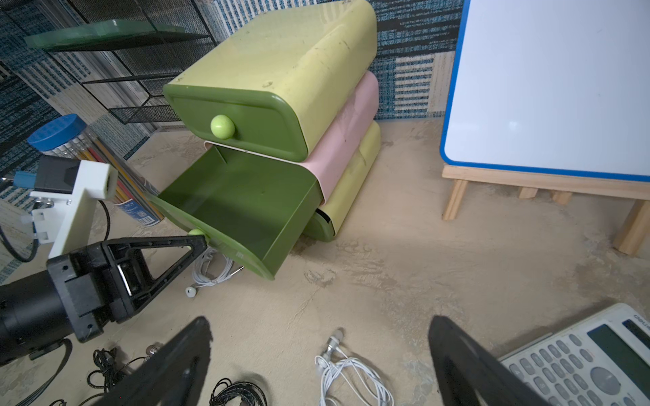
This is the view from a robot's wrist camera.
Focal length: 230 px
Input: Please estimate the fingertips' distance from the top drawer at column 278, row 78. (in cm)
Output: 18.9 cm
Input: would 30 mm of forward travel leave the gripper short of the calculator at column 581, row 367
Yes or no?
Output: Yes
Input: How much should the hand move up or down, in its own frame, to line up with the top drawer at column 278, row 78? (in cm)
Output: 8.8 cm up
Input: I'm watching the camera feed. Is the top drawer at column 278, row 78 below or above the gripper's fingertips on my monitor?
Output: Above
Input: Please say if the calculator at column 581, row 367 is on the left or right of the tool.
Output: Right
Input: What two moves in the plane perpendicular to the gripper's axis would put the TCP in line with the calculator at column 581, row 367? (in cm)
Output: 23.7 cm right and 13.3 cm down
